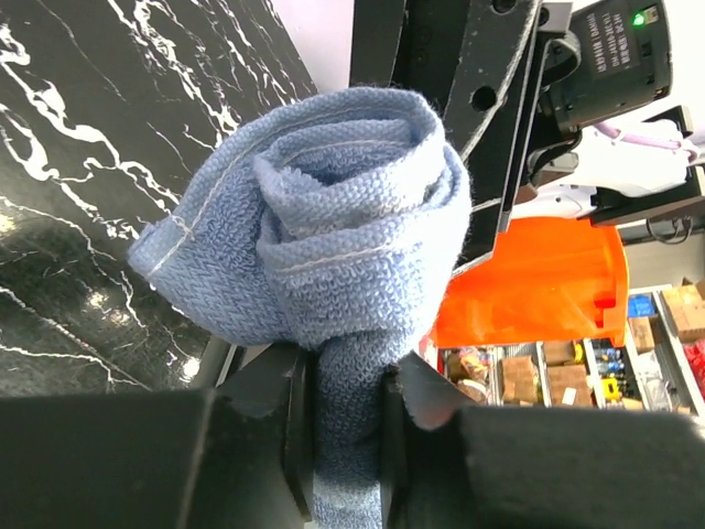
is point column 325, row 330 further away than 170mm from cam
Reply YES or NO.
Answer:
NO
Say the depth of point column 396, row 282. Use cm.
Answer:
8.6cm
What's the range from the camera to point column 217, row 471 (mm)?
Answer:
42mm
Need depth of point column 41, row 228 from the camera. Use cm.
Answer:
26.0cm
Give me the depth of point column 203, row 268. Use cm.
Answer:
9.8cm
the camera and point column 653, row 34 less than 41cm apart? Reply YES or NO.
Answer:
YES
